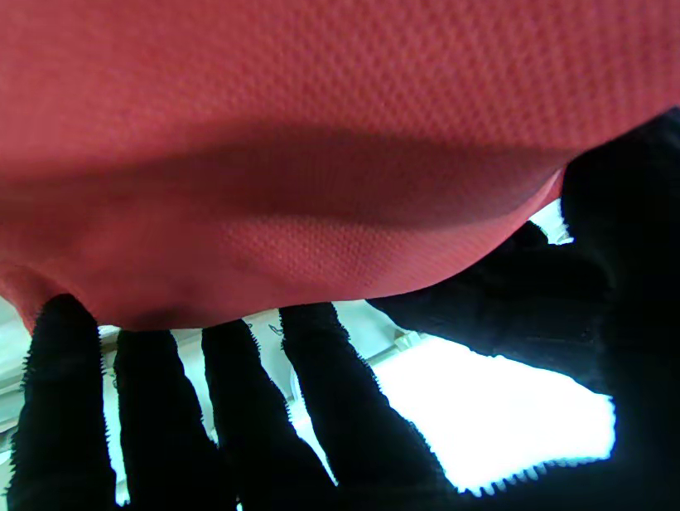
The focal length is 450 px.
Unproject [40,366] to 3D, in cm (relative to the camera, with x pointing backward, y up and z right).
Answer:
(-9.0, -2.4, -6.5)

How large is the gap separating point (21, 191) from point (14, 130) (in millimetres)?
10

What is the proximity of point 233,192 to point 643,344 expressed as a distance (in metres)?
0.062

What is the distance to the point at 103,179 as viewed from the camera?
6.2 centimetres

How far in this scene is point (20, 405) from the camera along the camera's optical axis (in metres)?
0.192

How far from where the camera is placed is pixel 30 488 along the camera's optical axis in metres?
0.074

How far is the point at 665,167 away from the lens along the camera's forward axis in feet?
0.230

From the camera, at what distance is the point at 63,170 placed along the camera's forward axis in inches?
2.28

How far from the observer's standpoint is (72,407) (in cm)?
8.6

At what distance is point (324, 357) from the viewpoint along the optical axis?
0.363 feet

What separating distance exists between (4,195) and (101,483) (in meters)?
0.055

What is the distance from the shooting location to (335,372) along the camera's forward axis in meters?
0.107

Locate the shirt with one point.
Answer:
[238, 80]

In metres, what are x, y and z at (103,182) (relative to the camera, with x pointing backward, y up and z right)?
(-0.062, 0.011, -0.035)
